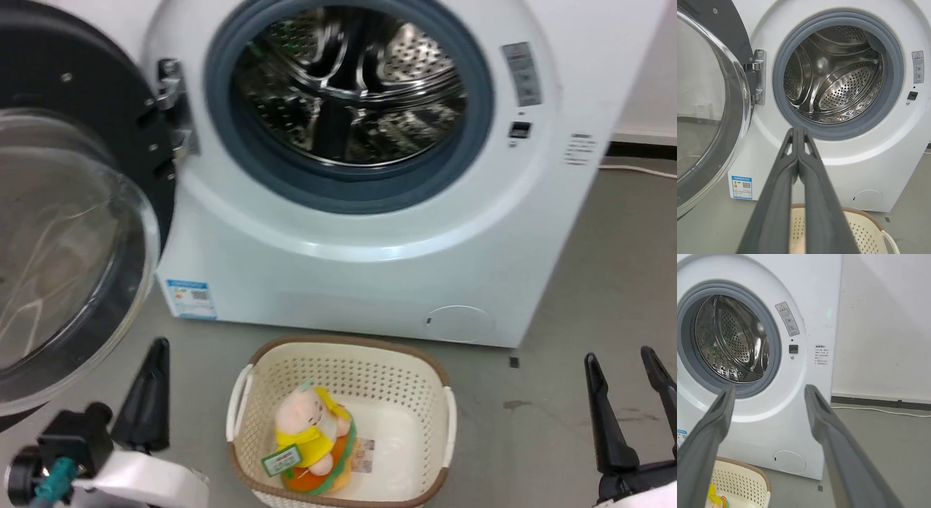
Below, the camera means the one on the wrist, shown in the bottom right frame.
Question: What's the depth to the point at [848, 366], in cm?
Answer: Around 98.4cm.

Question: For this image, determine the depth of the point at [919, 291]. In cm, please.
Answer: Around 80.7cm.

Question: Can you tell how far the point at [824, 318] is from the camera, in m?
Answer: Around 0.380m.

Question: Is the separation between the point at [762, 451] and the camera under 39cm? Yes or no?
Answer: No.

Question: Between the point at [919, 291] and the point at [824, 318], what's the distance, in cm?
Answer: Around 65.0cm.

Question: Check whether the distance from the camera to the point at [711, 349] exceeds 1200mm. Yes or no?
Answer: No.

